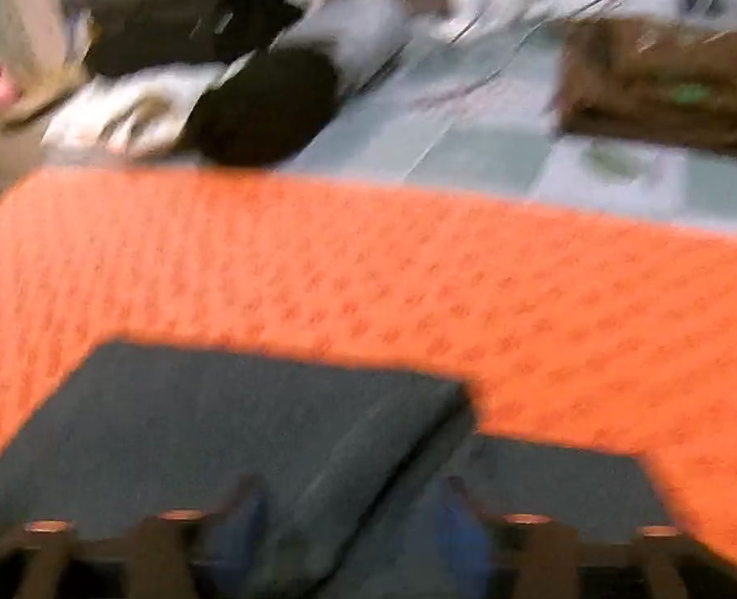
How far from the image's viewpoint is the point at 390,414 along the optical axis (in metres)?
0.178

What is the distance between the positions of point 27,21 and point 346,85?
3.102m

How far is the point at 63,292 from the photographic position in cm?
41.3

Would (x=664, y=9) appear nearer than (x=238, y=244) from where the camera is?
No

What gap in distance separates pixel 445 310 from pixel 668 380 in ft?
0.395

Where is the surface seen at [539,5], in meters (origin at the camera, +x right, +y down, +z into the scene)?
(0.200, -0.349, 0.633)

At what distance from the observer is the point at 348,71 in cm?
54.5

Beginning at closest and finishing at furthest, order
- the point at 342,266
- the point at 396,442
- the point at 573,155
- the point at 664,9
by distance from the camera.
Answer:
the point at 396,442, the point at 342,266, the point at 573,155, the point at 664,9

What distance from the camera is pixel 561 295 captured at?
306 mm

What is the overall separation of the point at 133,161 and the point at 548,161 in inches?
16.16

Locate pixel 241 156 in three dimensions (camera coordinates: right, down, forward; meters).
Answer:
(-0.105, -0.120, 0.487)

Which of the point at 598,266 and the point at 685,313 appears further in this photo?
the point at 598,266

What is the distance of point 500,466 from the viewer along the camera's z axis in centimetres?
17.3

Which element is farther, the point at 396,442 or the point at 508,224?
the point at 508,224

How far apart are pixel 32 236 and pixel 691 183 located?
21.95 inches

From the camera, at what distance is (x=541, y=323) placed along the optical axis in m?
0.294

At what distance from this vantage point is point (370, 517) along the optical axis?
0.166 metres

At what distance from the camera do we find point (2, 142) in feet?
9.245

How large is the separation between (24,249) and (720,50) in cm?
63.4

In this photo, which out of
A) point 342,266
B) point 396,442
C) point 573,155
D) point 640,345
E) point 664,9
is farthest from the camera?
point 664,9

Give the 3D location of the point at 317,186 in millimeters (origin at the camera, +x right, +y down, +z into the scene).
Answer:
(-38, -86, 451)

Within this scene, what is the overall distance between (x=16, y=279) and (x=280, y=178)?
9.49 inches

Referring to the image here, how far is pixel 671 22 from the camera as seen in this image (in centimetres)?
48.4
